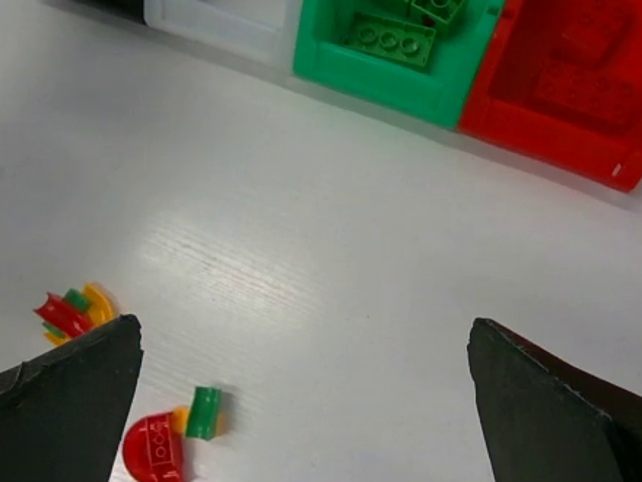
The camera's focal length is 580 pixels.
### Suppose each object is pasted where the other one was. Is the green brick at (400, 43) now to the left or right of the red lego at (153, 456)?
Left.

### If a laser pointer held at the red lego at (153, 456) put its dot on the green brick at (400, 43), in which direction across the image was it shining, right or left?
Right.

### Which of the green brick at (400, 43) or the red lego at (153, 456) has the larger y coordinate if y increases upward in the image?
The green brick.

